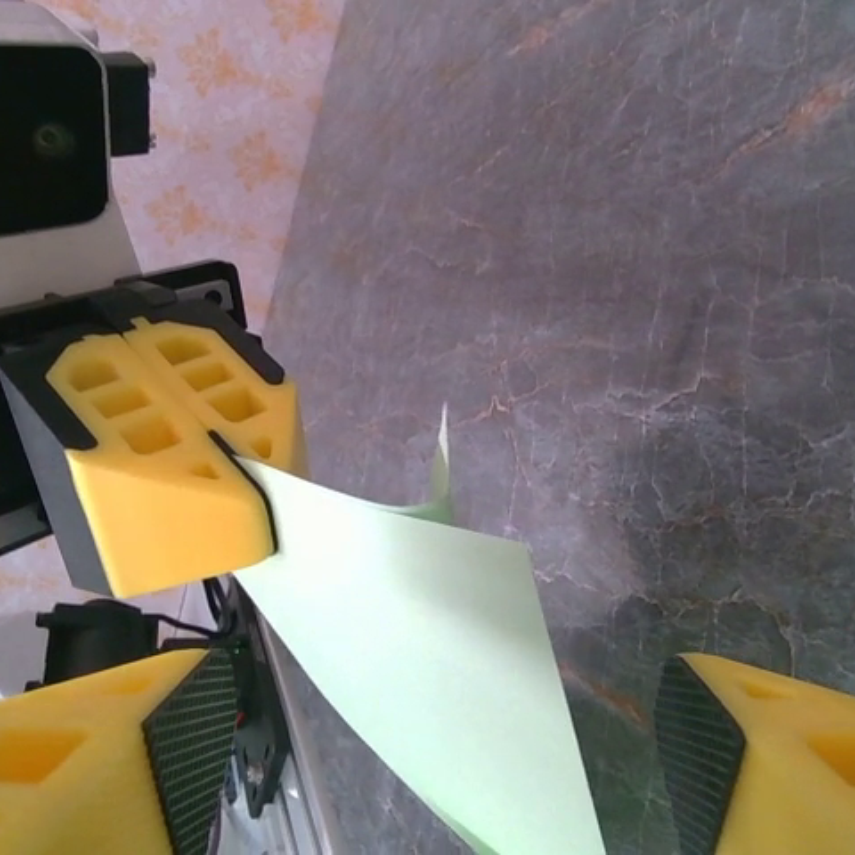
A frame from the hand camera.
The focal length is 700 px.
**Estimate how much forward motion is left before the fingertips come level with the paper near (410,615).**
19 millimeters

